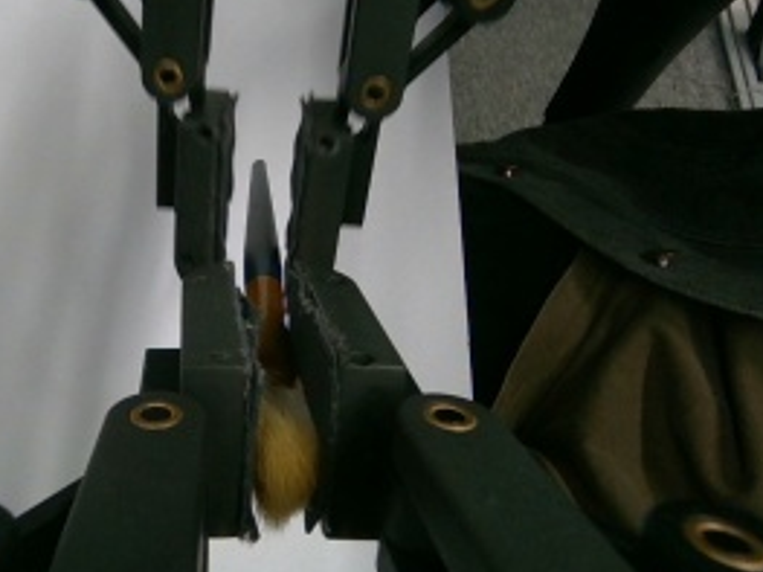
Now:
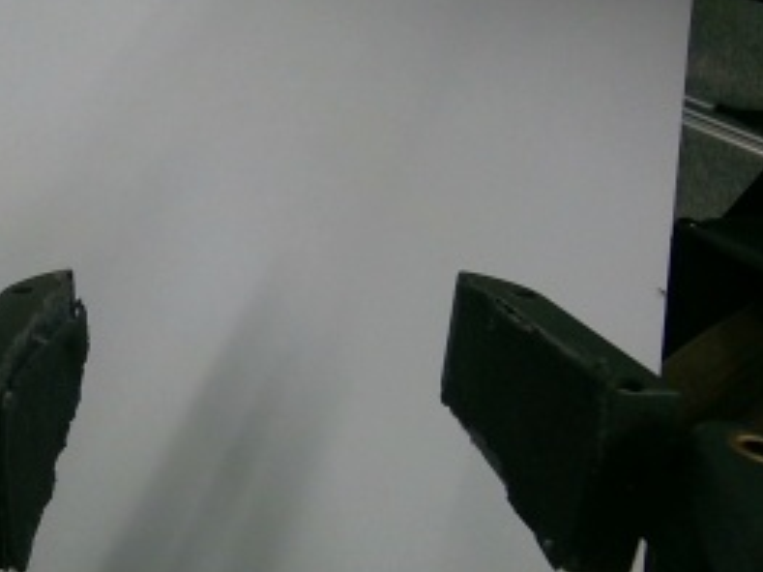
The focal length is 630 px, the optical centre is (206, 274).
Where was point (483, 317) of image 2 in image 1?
on the gripper
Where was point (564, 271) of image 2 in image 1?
hidden
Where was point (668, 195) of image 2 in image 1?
[462, 295]
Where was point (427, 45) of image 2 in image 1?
hidden
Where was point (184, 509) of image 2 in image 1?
out of view
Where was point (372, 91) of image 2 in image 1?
[170, 290]
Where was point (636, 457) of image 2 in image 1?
on the gripper
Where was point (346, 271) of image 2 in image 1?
hidden
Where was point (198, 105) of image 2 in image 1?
[9, 388]
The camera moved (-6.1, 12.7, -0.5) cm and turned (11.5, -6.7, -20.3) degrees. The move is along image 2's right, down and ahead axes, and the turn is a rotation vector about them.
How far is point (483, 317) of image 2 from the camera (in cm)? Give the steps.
In image 1: it moves with the camera, so can't triangulate
Depth by eye ≈ 9.4 cm
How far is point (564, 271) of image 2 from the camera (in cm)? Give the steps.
In image 1: hidden, so can't triangulate
Depth by eye ≈ 21.3 cm
